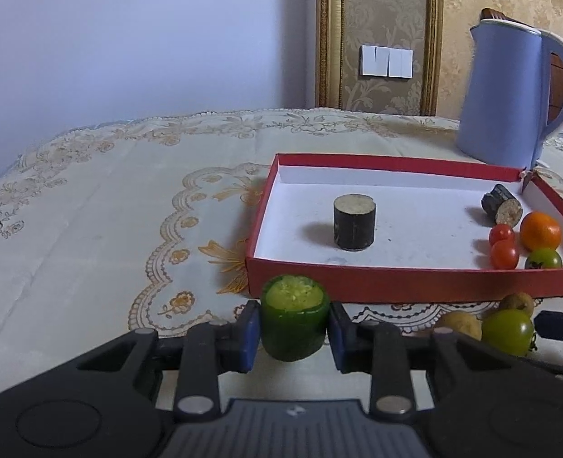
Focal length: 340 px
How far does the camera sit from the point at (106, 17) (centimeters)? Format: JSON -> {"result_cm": 71.1}
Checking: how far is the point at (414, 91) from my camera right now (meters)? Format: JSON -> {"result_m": 0.927}
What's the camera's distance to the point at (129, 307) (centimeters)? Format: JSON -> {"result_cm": 21.6}
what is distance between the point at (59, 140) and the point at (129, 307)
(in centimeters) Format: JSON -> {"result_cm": 56.4}
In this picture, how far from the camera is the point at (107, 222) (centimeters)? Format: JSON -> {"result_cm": 31.3}
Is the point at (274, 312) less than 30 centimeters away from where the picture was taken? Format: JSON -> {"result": true}
